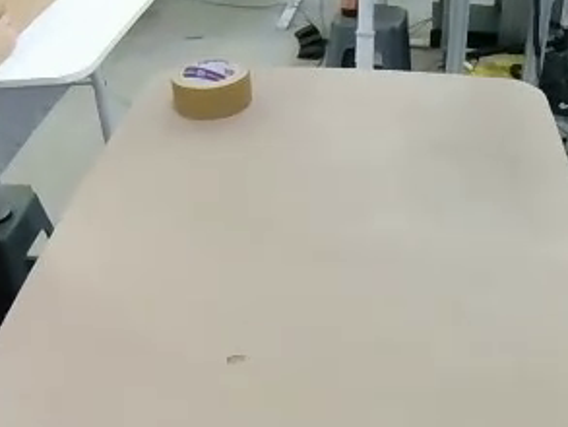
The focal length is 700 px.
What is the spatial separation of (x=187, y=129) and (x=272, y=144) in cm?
12.4

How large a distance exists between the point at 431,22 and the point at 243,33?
3.195 feet

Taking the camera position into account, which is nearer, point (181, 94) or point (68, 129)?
point (181, 94)

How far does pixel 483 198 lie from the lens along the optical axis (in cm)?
77.5

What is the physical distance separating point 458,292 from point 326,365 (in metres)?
0.16

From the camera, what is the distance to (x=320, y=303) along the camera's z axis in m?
0.65

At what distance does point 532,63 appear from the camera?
7.813ft

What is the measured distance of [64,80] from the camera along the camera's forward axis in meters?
1.14

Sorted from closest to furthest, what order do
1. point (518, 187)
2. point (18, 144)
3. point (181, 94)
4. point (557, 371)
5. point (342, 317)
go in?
point (557, 371) < point (342, 317) < point (518, 187) < point (181, 94) < point (18, 144)

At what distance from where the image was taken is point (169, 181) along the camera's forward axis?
0.83m

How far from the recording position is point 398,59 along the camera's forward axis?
2.73 metres

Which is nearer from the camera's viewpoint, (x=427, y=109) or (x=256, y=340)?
(x=256, y=340)

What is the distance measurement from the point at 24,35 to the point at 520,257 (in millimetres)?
1059

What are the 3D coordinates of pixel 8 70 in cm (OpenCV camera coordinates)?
(-49.0, -26.2, 117.5)

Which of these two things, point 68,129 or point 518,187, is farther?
point 68,129

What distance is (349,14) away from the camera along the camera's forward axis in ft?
10.44

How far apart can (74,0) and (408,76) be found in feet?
2.65

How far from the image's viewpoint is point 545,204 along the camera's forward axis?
2.512 feet

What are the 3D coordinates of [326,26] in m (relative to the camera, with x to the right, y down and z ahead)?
(0.214, -0.996, 3.634)

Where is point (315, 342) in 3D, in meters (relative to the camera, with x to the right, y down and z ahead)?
(0.027, 0.114, 0.615)

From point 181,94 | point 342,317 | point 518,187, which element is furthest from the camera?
point 181,94

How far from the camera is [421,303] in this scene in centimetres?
64.8

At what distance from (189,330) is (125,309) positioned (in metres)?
0.07
